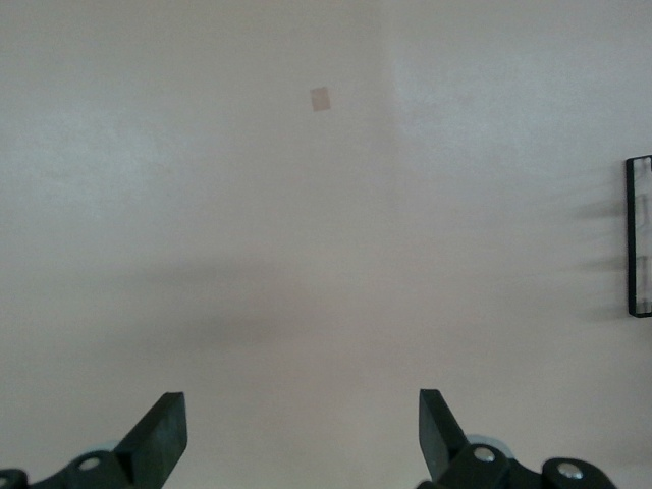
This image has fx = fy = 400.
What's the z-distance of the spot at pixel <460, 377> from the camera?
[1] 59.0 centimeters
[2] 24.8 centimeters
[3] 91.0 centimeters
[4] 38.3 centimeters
[1] 59.0 centimeters
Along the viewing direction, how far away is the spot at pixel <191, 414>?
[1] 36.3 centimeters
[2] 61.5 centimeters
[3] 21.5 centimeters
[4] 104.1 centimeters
[2] 61.5 centimeters
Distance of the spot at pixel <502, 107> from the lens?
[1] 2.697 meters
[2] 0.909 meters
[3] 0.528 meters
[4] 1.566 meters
[3] 0.528 meters
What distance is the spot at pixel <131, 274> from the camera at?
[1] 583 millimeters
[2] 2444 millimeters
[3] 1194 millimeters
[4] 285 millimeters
[1] 583 millimeters
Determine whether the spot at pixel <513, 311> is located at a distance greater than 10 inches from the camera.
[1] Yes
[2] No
[1] Yes
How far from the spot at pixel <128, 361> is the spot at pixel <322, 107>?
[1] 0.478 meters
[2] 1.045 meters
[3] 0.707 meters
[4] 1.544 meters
[1] 0.478 meters
